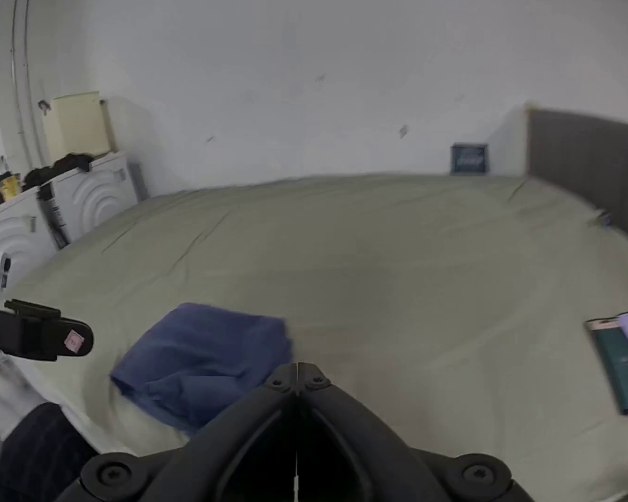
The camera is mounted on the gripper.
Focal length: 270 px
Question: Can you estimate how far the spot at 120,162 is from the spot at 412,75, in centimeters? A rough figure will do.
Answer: It comes to 165 centimeters.

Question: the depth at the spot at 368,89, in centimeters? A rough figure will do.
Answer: Approximately 102 centimeters.

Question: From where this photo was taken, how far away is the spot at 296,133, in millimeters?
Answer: About 1188 millimeters.

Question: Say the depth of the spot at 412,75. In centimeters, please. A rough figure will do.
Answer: It's roughly 95 centimeters from the lens.

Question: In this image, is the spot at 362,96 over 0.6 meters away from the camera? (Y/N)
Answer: Y.

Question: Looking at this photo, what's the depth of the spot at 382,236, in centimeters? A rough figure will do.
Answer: The camera is 56 centimeters from the spot at 382,236.

